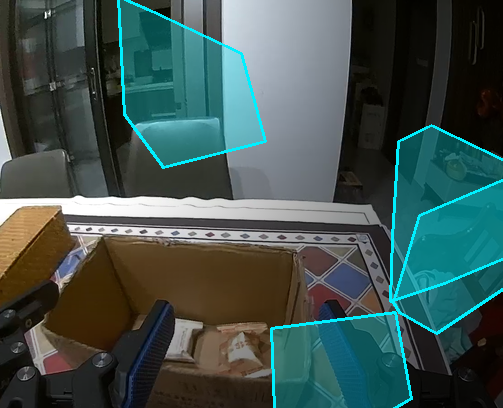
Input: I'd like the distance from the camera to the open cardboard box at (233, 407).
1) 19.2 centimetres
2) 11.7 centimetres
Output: 1) 19.2 centimetres
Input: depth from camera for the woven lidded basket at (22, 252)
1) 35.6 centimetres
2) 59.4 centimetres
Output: 1) 35.6 centimetres
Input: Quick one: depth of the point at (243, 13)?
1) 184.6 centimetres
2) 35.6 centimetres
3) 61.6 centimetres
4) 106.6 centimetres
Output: 4) 106.6 centimetres
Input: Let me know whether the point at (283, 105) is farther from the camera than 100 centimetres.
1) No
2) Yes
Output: 2) Yes
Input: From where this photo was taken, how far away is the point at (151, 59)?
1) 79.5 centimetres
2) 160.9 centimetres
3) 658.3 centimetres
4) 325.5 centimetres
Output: 4) 325.5 centimetres
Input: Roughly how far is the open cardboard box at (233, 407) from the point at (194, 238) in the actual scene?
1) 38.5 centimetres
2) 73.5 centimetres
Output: 1) 38.5 centimetres
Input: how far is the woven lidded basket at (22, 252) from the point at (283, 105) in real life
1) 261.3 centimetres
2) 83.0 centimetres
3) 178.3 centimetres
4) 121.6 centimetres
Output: 4) 121.6 centimetres
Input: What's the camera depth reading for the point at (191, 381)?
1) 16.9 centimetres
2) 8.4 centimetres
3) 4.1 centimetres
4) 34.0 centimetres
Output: 1) 16.9 centimetres
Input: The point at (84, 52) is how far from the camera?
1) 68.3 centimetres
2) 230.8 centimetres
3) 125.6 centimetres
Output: 3) 125.6 centimetres
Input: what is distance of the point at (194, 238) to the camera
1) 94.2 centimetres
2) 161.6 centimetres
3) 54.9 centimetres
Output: 3) 54.9 centimetres
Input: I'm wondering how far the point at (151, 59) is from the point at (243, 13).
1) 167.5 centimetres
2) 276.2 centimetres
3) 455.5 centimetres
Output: 2) 276.2 centimetres
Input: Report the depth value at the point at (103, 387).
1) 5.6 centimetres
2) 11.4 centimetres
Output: 1) 5.6 centimetres
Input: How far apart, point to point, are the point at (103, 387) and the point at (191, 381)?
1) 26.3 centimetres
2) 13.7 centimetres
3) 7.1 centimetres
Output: 2) 13.7 centimetres
